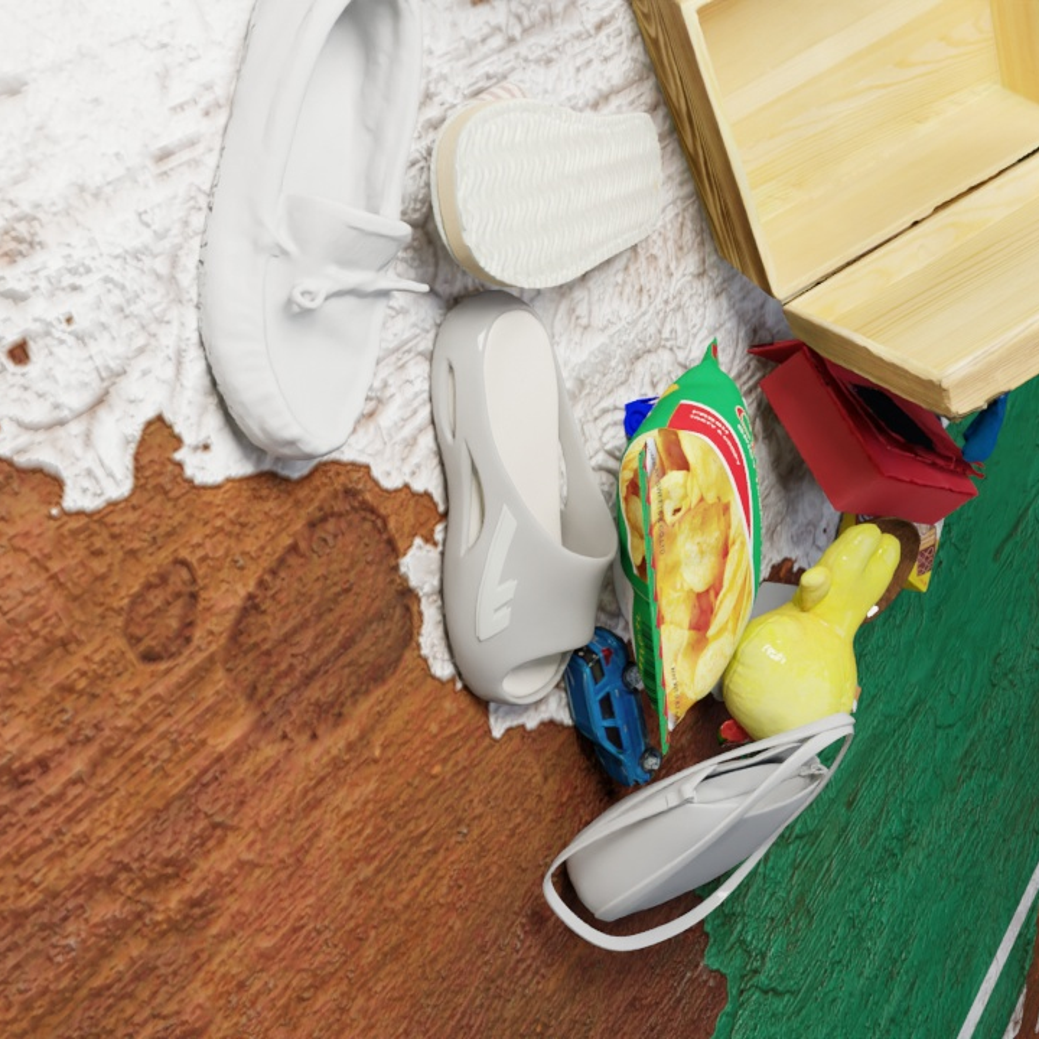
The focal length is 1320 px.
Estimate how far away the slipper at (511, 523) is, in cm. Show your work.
Opposite edges: (508, 293), (535, 702)
Physical span across the line of sight ≈ 24.9 cm
Span in the image = √((535 - 508)² + (702 - 293)²) = 410 px
Distance from the camera = focal length × physical span / span in the image = 1320 × 24.9 / 410 = 80.2 cm
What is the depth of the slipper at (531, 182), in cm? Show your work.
Opposite edges: (431, 193), (662, 193)
Physical span across the line of sight ≈ 13.7 cm
Span in the image = 662 - 431 = 231 px
Distance from the camera = focal length × physical span / span in the image = 1320 × 13.7 / 231 = 78.3 cm
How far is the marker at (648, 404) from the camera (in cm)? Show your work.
Opposite edges: (623, 419), (742, 410)
Physical span across the line of sight ≈ 8.9 cm
Span in the image = √((742 - 623)² + (419 - 410)²) = 119 px
Distance from the camera = focal length × physical span / span in the image = 1320 × 8.9 / 119 = 98.7 cm
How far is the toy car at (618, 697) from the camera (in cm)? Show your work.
Opposite edges: (597, 627), (641, 785)
Physical span across the line of sight ≈ 11.4 cm
Span in the image = √((641 - 597)² + (785 - 627)²) = 164 px
Distance from the camera = focal length × physical span / span in the image = 1320 × 11.4 / 164 = 91.8 cm
